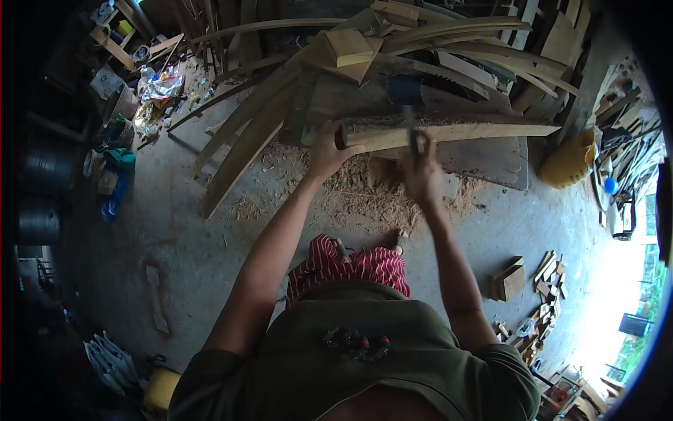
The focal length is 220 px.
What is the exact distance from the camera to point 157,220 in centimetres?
126.3

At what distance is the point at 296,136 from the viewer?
1.650ft

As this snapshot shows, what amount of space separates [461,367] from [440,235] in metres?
0.24

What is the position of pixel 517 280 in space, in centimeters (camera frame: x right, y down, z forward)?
(126.4, 48.9, 112.2)

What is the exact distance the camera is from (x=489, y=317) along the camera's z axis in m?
1.31

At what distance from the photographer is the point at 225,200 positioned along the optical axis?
1289 millimetres

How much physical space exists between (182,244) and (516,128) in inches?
77.05

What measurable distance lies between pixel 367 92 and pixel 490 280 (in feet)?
5.07

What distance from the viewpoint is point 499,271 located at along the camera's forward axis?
1.30m

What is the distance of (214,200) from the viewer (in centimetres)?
114.3

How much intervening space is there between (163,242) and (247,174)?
937mm

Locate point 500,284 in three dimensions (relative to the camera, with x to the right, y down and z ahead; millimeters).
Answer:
(1143, 525, 1197)

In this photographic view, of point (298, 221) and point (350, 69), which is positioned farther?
point (350, 69)

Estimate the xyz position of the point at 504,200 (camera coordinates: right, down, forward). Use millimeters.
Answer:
(1278, -97, 1356)

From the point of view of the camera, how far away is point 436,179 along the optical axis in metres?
0.36

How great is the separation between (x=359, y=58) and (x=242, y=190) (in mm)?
1147

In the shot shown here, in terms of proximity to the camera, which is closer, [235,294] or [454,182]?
[235,294]

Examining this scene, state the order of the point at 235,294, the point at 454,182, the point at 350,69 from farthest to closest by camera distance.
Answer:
the point at 454,182 → the point at 350,69 → the point at 235,294

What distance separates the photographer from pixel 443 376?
0.451ft

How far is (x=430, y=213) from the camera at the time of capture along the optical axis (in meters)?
0.35

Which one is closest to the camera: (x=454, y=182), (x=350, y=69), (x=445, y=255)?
(x=445, y=255)

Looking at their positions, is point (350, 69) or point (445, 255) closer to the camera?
point (445, 255)

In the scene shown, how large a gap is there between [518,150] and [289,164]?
49.28 inches
